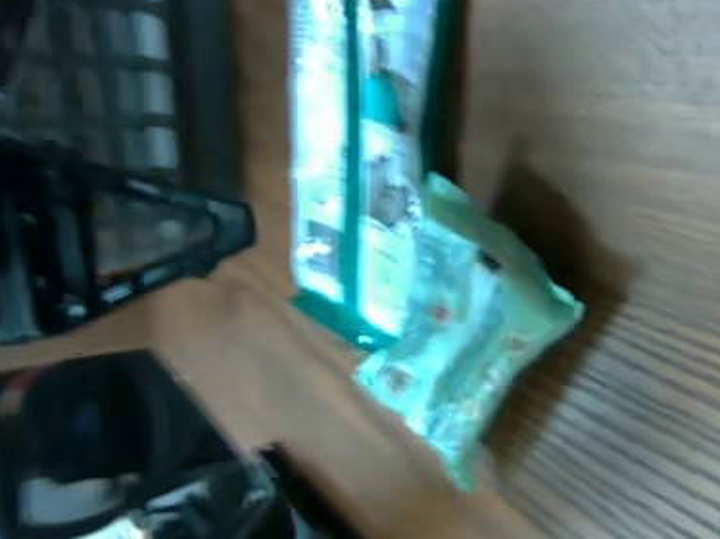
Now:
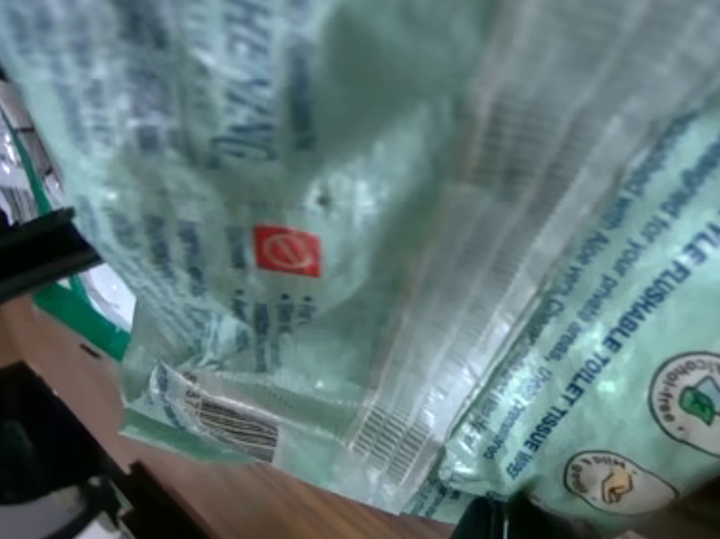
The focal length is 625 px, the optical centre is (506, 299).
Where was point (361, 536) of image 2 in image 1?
[544, 488]
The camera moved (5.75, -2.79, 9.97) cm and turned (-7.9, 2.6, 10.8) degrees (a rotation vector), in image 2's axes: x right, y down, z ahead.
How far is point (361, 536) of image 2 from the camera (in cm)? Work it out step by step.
Same point in image 1: (544, 488)
Lens distortion: small
Corrected for the turn = (544, 488) rotated by (7.9, -2.6, -10.8) degrees = (541, 390)
Parallax in x = 541 - 361 = 180 px
Pixels from centre = 541 - 506 = 35 px
Depth = (focal length · move right - pixels from centre · move ahead) / parallax = (625 · 5.75 - 35 · 9.97) / 180 = (3593.75 - 348.95) / 180 = 3244.8 / 180 = 18.0 cm
